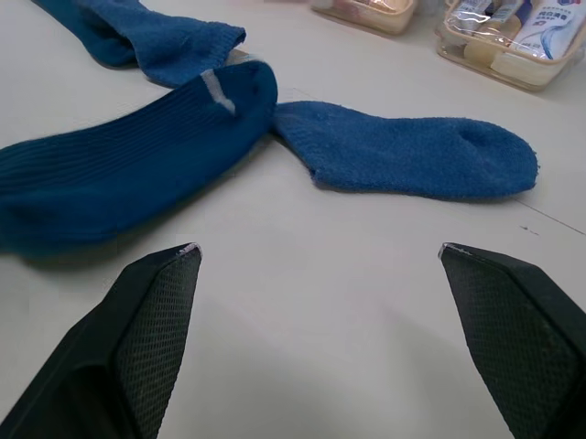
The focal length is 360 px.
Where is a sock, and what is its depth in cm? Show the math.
Pixel: (440, 157)
Edge pixels: (285, 141), (537, 169)
Size in pixels = √((537 - 285)² + (169 - 141)²) = 254 px
True size ≈ 15.6 cm
Distance from the camera = focal length · true size / size in pixels = 360 · 15.6 / 254 = 22.1 cm
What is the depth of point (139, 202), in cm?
16.2
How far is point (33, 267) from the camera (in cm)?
14.1
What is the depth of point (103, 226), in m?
0.147
